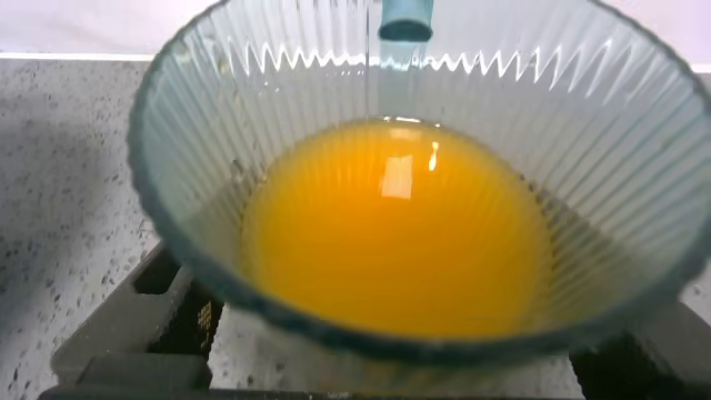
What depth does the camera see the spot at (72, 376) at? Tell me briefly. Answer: The spot at (72, 376) sits about 6.1 cm away.
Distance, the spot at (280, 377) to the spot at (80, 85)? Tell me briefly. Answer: It's about 22.7 cm.
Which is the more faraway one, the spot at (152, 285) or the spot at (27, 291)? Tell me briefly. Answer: I'd go with the spot at (27, 291).
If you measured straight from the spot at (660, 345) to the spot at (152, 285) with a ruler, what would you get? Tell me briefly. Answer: They're about 10.3 cm apart.
